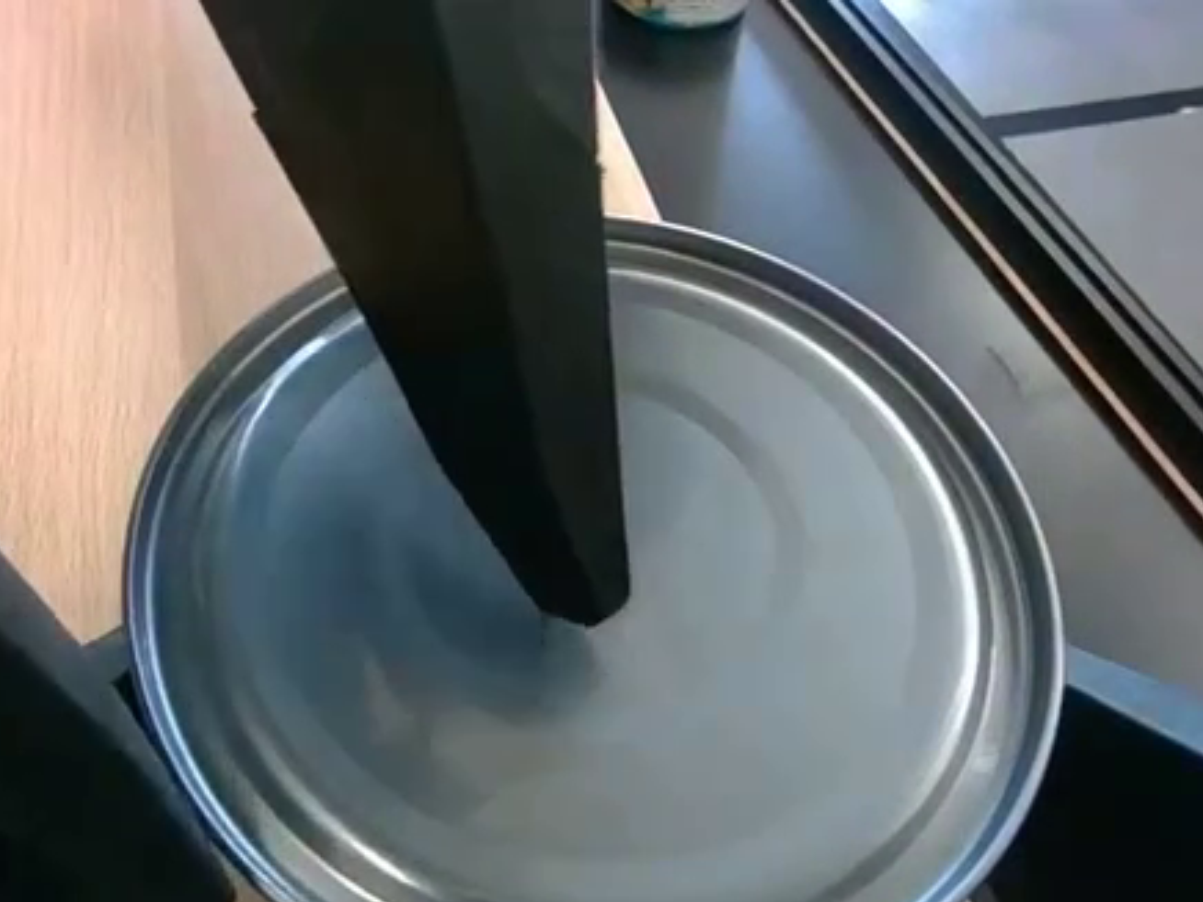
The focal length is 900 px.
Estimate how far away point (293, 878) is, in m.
0.07
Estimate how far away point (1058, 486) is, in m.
0.32
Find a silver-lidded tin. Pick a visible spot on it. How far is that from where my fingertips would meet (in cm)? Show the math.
Where the fingertips would meet: pixel (583, 651), depth ~ 10.9 cm
Silver-lidded tin: pixel (691, 798), depth ~ 7.6 cm
Forward = object depth - fingertip depth = 7.6 - 10.9 = -3.3 cm
Right of the fingertips ~ 0.6 cm
Down from the fingertips ~ 0.7 cm
Total distance = sqrt(forward**2 + right**2 + down**2) = sqrt((-3.3)**2 + 0.6**2 + 0.7**2) = 3.4 cm
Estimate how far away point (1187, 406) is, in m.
0.34
